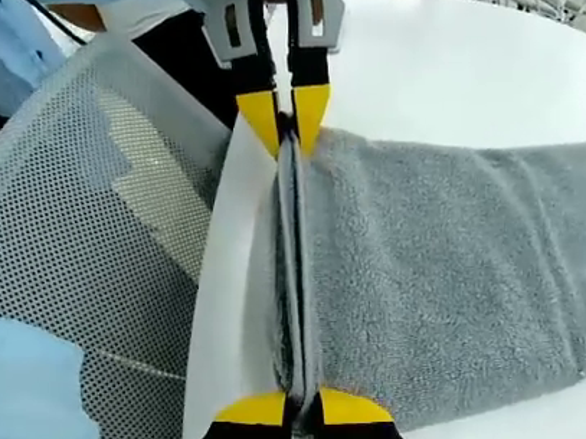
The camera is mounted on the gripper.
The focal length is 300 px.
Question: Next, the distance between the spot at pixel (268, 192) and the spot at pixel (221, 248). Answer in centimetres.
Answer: 5.7

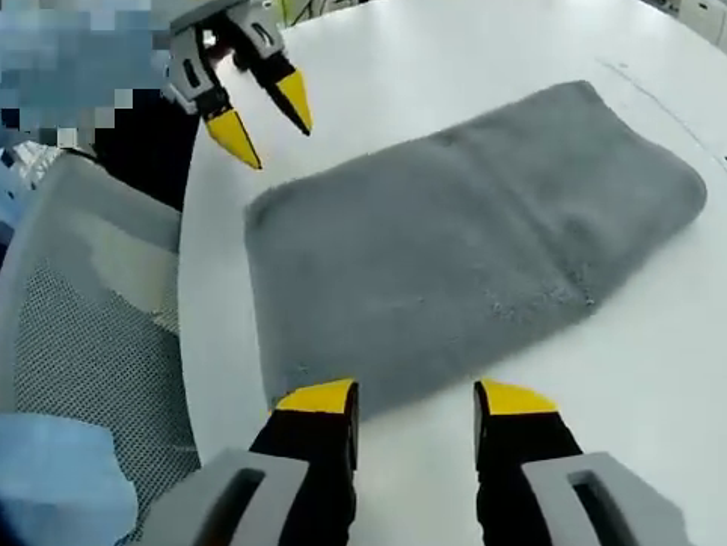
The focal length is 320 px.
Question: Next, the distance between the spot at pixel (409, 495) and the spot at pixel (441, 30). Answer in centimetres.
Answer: 54.4

